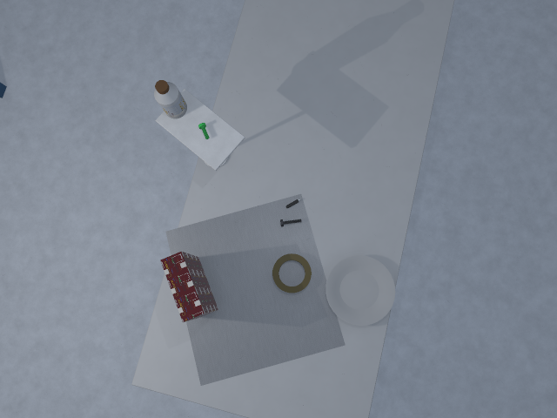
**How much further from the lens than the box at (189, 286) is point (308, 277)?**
around 0.17 m

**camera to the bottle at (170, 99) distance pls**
around 1.05 m

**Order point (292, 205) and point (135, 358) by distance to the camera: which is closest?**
point (292, 205)

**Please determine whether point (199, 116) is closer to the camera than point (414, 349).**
yes

